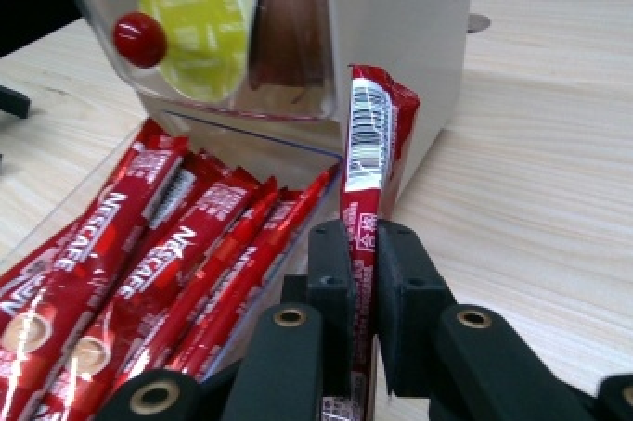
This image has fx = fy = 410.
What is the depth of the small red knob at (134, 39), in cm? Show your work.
True size ~ 1.6 cm
Opposite edges: (114, 39), (166, 39)
Size in the image = 166 - 114 = 52 px
Distance from the camera = focal length * true size / size in the image = 410 * 1.6 / 52 = 12.6 cm
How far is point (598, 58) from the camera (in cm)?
32.8
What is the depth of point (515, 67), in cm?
33.7
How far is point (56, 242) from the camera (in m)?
0.183
